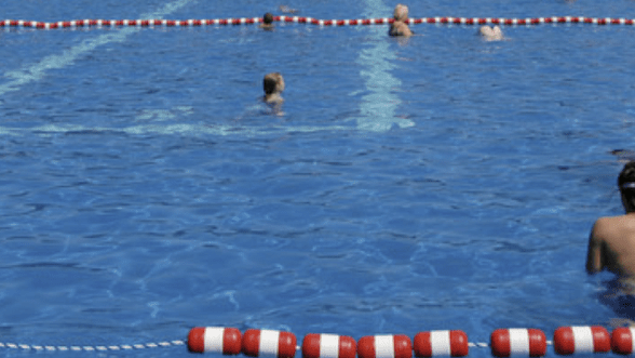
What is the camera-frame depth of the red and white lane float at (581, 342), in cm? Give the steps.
Edges: (552, 341), (610, 339)
Real size across the view ≈ 28.2 cm
Apparent size = √((610 − 552)² + (341 − 339)²) = 58 px
Focal length ≈ 1320 px
Distance from the camera = focal length × real size ÷ apparent size = 1320 × 28.2 ÷ 58 = 641.8 cm
